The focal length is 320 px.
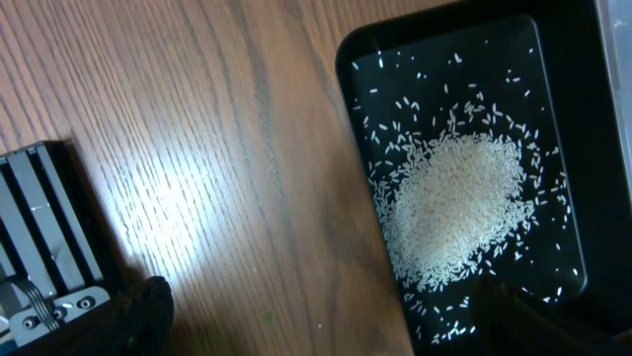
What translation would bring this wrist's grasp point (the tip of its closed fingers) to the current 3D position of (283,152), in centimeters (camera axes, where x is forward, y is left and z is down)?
(15.2, 2.5, -5.3)

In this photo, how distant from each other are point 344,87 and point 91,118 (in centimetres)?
18.8

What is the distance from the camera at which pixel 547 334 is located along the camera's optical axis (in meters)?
0.06

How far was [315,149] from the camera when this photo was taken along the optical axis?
0.25 meters

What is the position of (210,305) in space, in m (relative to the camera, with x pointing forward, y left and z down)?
(0.253, 0.085, 0.101)

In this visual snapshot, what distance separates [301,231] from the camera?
25.4 centimetres

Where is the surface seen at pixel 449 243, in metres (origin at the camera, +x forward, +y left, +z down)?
(0.263, -0.108, 0.054)

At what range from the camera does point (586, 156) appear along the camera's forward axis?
25.0 cm

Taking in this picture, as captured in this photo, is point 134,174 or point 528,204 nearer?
point 134,174

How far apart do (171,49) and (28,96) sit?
0.351 ft

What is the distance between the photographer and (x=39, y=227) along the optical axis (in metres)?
0.22

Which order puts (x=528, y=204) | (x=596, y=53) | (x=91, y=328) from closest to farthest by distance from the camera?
(x=91, y=328), (x=596, y=53), (x=528, y=204)

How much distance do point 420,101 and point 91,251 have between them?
267 mm

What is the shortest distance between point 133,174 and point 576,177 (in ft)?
1.16

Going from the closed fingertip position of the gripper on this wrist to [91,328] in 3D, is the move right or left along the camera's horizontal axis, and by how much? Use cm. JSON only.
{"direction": "left", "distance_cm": 4.7}

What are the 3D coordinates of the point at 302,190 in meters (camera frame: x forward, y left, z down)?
(0.251, 0.012, 0.010)

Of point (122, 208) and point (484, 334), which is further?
point (122, 208)

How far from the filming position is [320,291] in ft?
0.85

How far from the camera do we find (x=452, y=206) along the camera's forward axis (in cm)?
26.0

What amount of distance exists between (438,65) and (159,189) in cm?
23.5

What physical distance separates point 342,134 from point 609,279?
249mm

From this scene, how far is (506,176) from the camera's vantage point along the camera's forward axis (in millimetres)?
262

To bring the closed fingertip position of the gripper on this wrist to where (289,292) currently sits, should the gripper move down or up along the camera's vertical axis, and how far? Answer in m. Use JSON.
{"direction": "down", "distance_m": 0.058}

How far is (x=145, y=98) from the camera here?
0.770 feet

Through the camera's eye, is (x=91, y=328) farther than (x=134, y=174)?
No

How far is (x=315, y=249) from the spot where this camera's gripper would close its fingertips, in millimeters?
162

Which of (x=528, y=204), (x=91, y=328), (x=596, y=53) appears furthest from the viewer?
(x=528, y=204)
